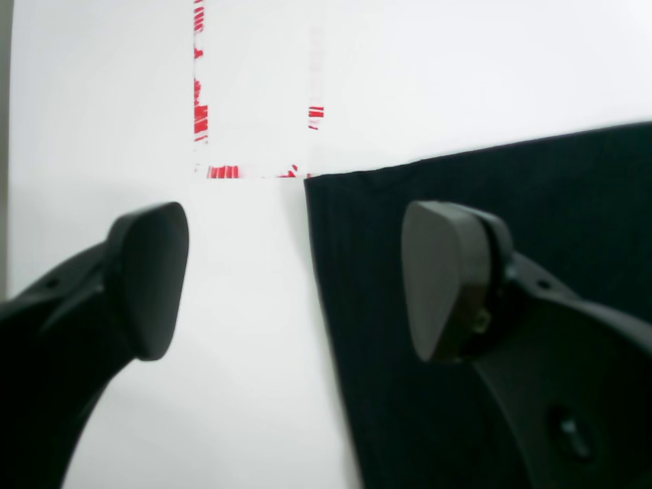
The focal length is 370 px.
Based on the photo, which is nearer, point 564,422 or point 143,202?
point 564,422

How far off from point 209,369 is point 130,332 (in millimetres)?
168

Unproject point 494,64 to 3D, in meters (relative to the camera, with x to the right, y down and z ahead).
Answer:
(0.093, -0.100, 0.210)

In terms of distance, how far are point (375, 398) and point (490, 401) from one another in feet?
0.20

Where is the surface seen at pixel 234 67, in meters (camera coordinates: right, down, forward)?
(-0.059, -0.114, 0.235)

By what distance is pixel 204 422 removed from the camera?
231mm

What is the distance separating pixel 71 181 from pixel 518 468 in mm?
335

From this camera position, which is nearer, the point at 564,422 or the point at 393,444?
the point at 564,422

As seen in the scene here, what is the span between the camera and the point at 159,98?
0.801 feet

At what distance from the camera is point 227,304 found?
0.761ft

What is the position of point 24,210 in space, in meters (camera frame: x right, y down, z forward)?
(-0.226, -0.025, 0.262)

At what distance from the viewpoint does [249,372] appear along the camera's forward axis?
8.97 inches

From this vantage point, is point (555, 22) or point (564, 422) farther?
point (555, 22)

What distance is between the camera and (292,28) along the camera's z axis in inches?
9.02

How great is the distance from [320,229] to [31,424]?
6.93 inches

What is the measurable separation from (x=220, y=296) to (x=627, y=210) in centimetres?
23.0

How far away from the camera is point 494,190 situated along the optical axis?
0.680 feet

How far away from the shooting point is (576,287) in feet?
0.66

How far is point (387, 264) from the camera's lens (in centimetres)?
21.7

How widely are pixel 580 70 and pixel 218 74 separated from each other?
20.8 centimetres

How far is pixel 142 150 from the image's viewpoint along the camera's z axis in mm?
245
